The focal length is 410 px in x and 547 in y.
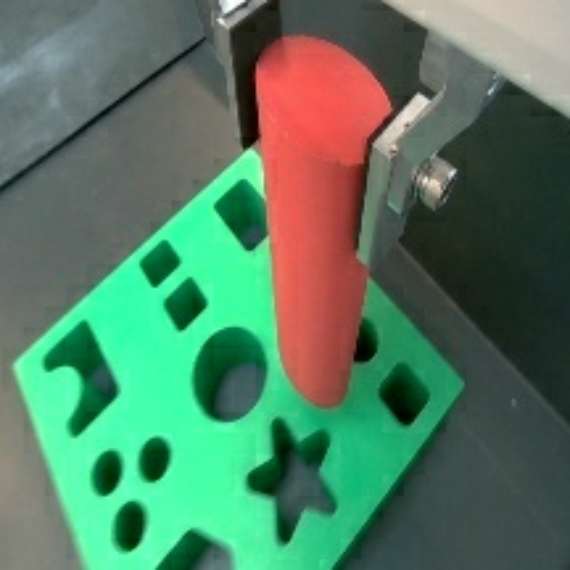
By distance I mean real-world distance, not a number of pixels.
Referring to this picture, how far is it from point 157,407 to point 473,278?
24.4 cm

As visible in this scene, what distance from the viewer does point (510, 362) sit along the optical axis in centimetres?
31.2

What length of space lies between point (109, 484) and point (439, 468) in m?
0.230

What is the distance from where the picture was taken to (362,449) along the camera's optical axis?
25.5cm

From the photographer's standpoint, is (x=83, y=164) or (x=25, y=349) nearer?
(x=25, y=349)

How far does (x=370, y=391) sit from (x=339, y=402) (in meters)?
0.032

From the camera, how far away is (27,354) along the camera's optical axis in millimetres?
310

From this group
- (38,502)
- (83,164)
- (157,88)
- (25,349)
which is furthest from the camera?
(157,88)

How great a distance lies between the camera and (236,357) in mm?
327

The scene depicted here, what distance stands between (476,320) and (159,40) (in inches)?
16.84

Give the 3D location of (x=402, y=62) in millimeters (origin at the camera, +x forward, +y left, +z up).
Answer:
(297, -87, 123)

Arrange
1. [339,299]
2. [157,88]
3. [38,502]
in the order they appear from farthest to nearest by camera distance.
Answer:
[157,88] → [38,502] → [339,299]

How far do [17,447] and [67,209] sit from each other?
18.4 centimetres

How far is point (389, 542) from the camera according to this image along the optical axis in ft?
0.910

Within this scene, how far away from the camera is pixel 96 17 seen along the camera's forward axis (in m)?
0.471

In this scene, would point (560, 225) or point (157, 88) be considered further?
point (157, 88)

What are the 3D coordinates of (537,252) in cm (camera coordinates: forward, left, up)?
(26.9, -16.8, 1.6)

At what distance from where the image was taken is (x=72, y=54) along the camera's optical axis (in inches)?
18.33

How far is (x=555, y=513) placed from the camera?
0.272 metres

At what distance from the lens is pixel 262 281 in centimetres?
31.1

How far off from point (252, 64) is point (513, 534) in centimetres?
27.5

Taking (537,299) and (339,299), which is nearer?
(339,299)

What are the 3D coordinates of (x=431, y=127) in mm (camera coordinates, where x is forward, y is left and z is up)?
(105, -38, 31)
